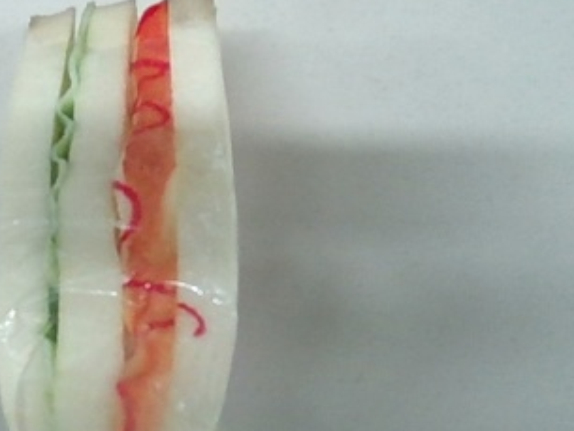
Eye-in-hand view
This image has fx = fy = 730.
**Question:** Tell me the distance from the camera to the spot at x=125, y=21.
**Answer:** 165 millimetres

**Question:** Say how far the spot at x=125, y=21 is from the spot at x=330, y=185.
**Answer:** 104 millimetres

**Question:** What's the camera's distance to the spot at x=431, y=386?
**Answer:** 275 millimetres

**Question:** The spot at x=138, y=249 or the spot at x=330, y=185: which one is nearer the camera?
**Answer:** The spot at x=138, y=249

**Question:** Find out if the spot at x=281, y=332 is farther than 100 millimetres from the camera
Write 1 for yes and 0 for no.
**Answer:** 1

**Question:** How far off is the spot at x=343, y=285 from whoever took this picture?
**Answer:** 259 millimetres

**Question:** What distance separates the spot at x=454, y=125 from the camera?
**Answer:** 250 millimetres

